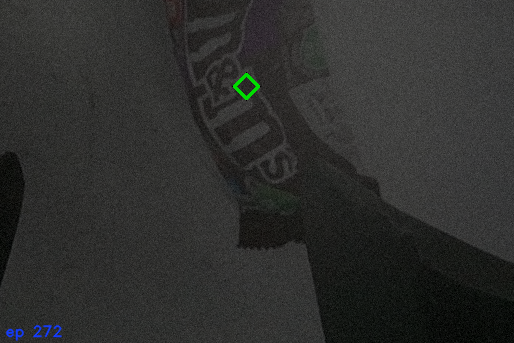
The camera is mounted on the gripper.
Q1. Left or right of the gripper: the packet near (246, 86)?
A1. Right.

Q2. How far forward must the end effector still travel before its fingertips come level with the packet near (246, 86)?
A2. 40 millimetres.

